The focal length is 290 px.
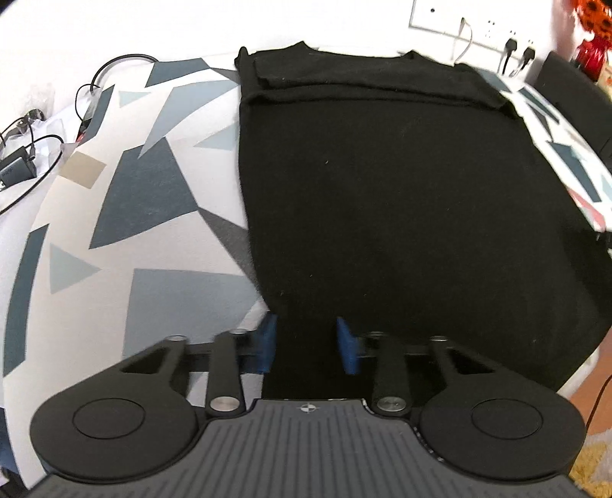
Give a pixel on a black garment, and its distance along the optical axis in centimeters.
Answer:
(382, 184), 22.7 centimeters

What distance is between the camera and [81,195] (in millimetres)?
221

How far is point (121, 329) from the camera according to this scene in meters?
0.162

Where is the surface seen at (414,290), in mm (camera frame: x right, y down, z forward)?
(71, 25, 180)

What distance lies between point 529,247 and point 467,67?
1.271ft

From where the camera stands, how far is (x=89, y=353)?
5.86 inches

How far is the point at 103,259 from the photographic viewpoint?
189 millimetres

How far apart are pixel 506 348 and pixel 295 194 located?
197 millimetres

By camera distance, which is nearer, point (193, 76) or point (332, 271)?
point (332, 271)

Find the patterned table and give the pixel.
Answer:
(126,191)

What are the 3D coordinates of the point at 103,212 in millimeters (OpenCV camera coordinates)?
(-190, -38, 213)

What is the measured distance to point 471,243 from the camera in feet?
0.656

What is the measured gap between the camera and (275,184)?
22.2cm

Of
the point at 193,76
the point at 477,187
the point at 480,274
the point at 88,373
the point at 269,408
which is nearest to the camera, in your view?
the point at 269,408

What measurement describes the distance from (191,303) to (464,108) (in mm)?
401

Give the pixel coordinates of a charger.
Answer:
(23,153)

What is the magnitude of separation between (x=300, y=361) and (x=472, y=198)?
20.3 centimetres

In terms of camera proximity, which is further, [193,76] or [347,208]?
[193,76]

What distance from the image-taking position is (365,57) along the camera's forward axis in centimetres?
36.5

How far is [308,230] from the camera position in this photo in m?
0.201
